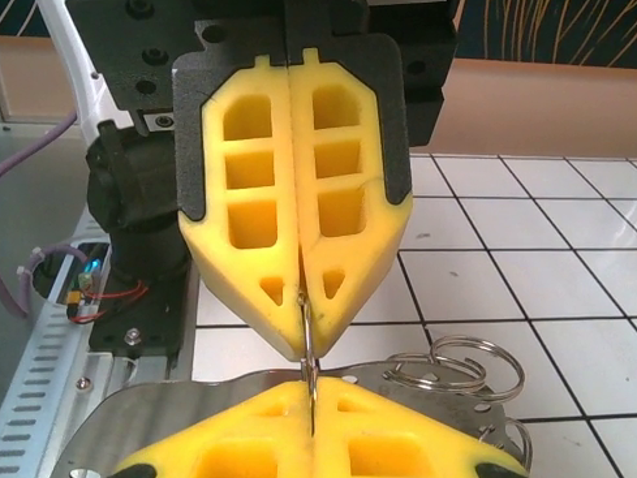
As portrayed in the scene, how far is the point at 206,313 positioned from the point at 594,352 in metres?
0.34

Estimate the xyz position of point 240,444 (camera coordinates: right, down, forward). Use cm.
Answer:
(-1.1, 2.8, 7.1)

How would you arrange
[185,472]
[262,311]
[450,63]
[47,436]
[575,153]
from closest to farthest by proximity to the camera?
[185,472], [262,311], [450,63], [47,436], [575,153]

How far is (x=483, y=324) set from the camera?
1.533 feet

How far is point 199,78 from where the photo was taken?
0.12 metres

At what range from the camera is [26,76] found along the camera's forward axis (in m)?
0.65

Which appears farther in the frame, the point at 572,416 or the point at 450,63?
the point at 572,416

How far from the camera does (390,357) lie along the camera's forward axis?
1.394 feet

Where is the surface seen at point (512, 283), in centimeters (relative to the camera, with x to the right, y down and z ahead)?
(19.2, 4.3, 51.6)

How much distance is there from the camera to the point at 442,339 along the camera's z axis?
1.462 feet

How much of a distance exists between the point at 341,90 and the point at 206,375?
32.4 cm

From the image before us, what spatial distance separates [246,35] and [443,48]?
5.9 cm

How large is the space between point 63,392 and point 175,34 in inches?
12.82

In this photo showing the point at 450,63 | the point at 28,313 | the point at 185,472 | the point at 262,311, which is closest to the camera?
the point at 185,472

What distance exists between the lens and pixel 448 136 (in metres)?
0.77

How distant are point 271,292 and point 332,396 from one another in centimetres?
3.4

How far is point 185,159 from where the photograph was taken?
11.3 cm

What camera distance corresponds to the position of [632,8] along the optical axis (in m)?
0.70

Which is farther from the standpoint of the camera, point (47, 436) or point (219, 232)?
point (47, 436)

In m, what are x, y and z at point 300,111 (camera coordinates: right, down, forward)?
(-0.004, -0.028, 0.113)

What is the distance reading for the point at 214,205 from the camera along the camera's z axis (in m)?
0.11

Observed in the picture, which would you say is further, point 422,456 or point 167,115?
point 167,115

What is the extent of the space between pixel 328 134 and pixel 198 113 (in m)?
0.03
